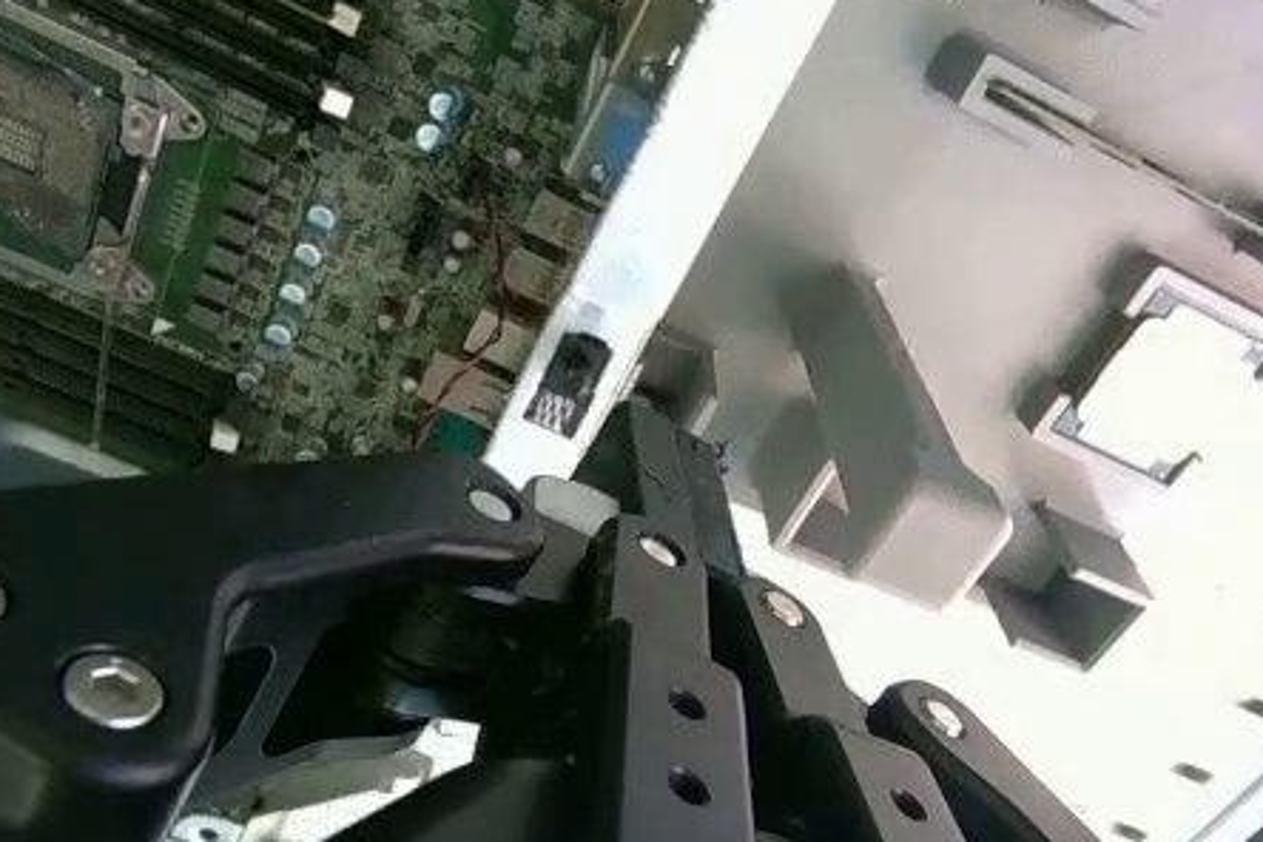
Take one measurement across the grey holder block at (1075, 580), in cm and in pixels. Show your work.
True size ≈ 4.7 cm
Edge pixels: (1031, 648), (1106, 535)
Size in the image = √((1106 − 1031)² + (648 − 535)²) = 136 px
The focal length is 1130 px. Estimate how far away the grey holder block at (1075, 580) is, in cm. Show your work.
Distance = focal length × true size / size in the image = 1130 × 4.7 / 136 = 39.1 cm
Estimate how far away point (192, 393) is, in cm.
36.6
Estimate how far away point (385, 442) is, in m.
0.38
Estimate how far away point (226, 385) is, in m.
0.36
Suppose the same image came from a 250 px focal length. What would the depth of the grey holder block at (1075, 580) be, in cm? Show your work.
Distance = focal length × true size / size in the image = 250 × 4.7 / 136 = 8.6 cm
